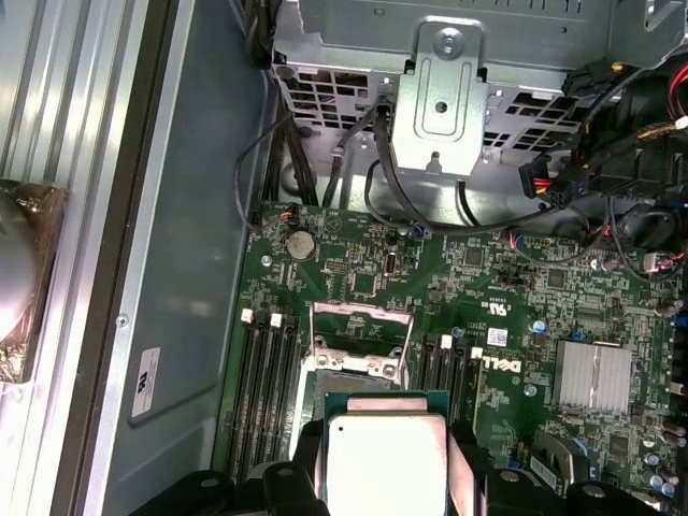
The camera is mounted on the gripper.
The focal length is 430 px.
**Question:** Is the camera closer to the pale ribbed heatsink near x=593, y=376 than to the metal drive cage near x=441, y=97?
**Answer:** No

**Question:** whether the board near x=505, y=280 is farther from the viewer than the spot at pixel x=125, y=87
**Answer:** No

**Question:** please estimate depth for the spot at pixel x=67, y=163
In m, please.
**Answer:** Roughly 0.352 metres

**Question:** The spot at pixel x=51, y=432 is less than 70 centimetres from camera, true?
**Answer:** Yes

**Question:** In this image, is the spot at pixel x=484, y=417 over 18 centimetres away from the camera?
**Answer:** Yes

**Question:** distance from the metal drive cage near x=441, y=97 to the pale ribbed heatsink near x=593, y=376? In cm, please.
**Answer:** Roughly 20.5 centimetres

